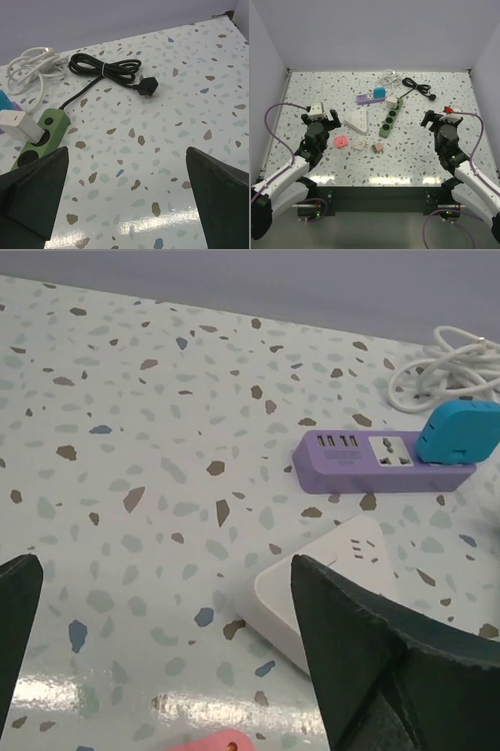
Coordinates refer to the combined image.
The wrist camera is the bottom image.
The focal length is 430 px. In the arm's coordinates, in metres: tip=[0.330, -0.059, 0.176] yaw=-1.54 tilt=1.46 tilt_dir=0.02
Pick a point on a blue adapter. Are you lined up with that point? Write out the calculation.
Blue adapter: at (460, 430)
Spot straight below the gripper: (145, 675)
Gap right in the image ≈ 0.245 m
Gap up in the image ≈ 0.178 m
Image right, in the arm's axes = (cos(yaw), sin(yaw)) = (cos(-1.54), sin(-1.54)) = (0.031, -1.000)
Image up, in the arm's axes = (-sin(yaw), cos(yaw)) = (1.000, 0.031)
Move = gap right × image right + gap up × image up = 0.245 × (0.031, -1.000) + 0.178 × (1.000, 0.031) = (0.186, -0.239) m
New position = tip + move = (0.330, -0.059) + (0.186, -0.239) = (0.516, -0.298) m
Distance to move = √(0.186² + (-0.239)²) = 0.303 m
Lined up (within 0.02 m)? 0.303 ≥ 0.02, so no
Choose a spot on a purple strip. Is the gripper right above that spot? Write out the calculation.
Purple strip: at (375, 459)
Spot straight below the gripper: (145, 675)
Gap right in the image ≈ 0.188 m
Gap up in the image ≈ 0.174 m
Image right, in the arm's axes = (cos(yaw), sin(yaw)) = (cos(-1.54), sin(-1.54)) = (0.031, -1.000)
Image up, in the arm's axes = (-sin(yaw), cos(yaw)) = (1.000, 0.031)
Move = gap right × image right + gap up × image up = 0.188 × (0.031, -1.000) + 0.174 × (1.000, 0.031) = (0.180, -0.183) m
New position = tip + move = (0.330, -0.059) + (0.180, -0.183) = (0.510, -0.242) m
Distance to move = √(0.180² + (-0.183)²) = 0.257 m
Lined up (within 0.02 m)? 0.257 ≥ 0.02, so no
